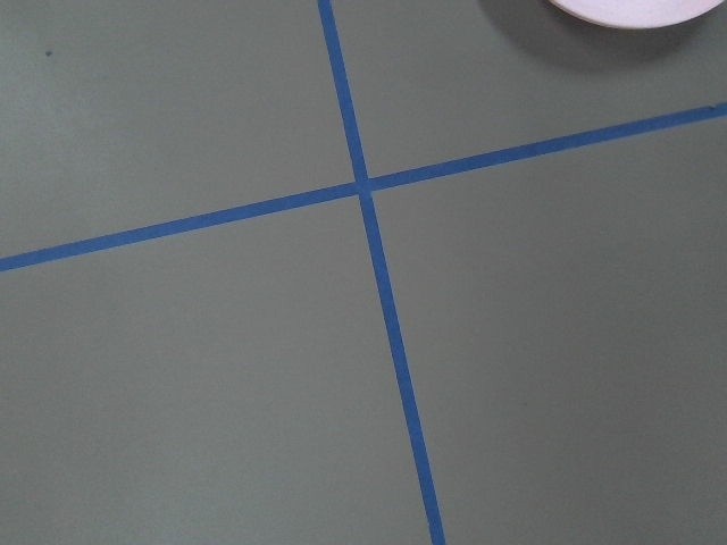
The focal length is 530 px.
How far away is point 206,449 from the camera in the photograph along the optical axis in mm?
402

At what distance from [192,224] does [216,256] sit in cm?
3.1

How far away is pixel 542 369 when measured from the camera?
39.7cm

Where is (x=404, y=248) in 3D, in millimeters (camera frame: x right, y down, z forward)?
(31, -20, 401)

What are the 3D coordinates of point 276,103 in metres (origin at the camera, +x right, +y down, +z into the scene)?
(-0.067, -0.131, 0.405)

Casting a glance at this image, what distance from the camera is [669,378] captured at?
0.39 metres

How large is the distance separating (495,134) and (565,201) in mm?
73

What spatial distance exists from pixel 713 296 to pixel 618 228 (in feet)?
0.29

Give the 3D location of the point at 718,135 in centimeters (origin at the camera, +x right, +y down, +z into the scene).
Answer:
(26.8, -10.5, 39.6)

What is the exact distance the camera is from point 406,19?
1.324ft

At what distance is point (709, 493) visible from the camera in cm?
39.2

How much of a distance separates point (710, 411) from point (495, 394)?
0.528 ft

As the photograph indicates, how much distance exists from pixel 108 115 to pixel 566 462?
1.439 ft

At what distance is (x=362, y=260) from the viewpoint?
40.1 centimetres

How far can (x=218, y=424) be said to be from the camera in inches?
15.82

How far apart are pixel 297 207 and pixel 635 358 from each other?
0.28m

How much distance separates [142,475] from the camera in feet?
1.32

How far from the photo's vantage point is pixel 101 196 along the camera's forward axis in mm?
407
